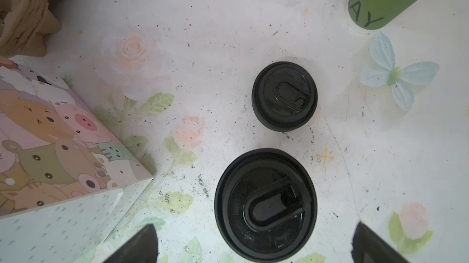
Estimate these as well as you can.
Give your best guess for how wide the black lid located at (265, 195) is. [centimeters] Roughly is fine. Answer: approx. 8cm
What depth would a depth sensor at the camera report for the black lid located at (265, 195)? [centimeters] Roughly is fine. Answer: approx. 16cm
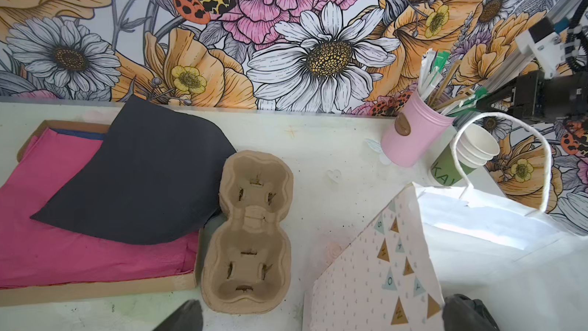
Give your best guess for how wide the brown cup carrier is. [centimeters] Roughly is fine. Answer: approx. 9cm
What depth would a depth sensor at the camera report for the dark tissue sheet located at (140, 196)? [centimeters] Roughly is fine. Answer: approx. 33cm
